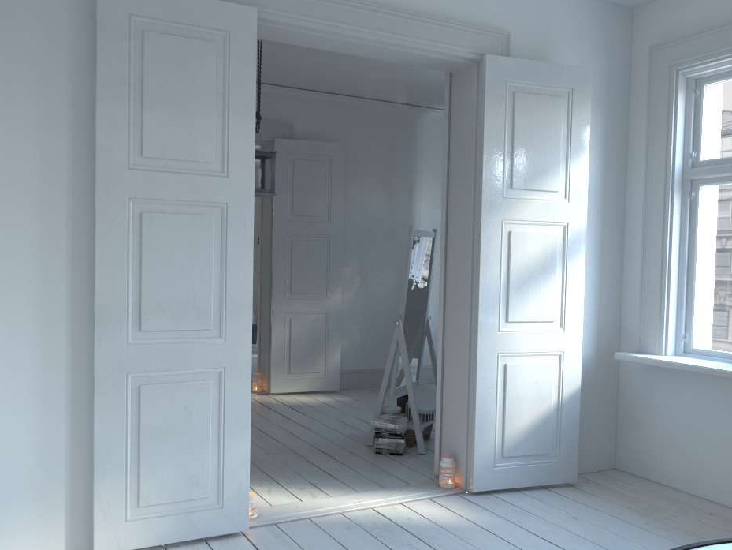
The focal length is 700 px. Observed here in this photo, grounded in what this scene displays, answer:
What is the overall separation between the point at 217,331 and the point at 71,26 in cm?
137

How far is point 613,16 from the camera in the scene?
4.23m

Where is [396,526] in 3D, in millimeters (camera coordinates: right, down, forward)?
(145, 1189, 3280)

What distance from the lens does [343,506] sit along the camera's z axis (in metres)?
3.50

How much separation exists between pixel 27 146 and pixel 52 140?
94mm

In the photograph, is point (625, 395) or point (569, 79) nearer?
point (569, 79)

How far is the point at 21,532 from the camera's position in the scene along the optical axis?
108 inches

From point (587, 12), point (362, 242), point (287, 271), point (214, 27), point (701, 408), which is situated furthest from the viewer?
point (362, 242)

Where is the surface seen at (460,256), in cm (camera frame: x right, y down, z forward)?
(52, -10, 388)

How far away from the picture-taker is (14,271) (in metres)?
2.71

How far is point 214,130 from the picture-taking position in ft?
9.85

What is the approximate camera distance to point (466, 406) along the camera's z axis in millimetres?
3818

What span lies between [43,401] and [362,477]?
1.91 metres

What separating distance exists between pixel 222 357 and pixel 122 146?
975 mm

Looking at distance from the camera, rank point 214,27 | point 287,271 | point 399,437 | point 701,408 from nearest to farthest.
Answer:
point 214,27, point 701,408, point 399,437, point 287,271

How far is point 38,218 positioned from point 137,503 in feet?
4.06

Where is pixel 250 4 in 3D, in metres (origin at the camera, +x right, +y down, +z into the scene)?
(-0.51, -1.20, 3.12)

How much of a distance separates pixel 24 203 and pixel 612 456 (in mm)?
3583

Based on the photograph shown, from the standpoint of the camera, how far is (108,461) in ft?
9.26

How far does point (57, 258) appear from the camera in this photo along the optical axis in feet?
9.12

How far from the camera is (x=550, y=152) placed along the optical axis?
3854 millimetres

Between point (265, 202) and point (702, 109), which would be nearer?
point (702, 109)

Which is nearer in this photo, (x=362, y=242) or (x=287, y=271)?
(x=287, y=271)
